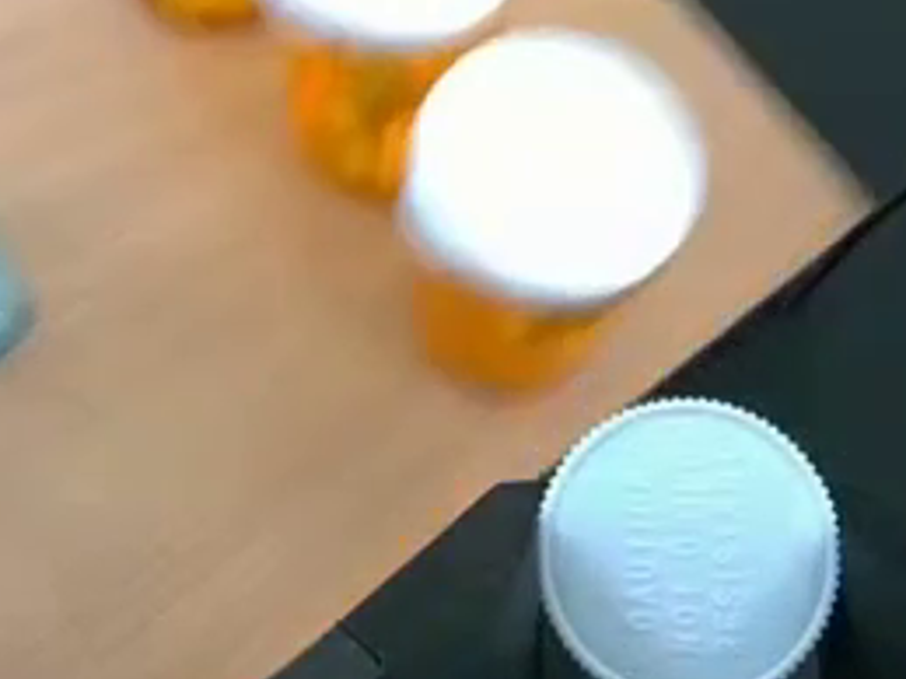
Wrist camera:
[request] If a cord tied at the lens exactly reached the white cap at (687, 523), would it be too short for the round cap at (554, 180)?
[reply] Yes.
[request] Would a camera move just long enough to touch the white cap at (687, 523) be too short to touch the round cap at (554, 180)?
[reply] Yes.
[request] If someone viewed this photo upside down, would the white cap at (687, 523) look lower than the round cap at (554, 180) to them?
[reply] No.
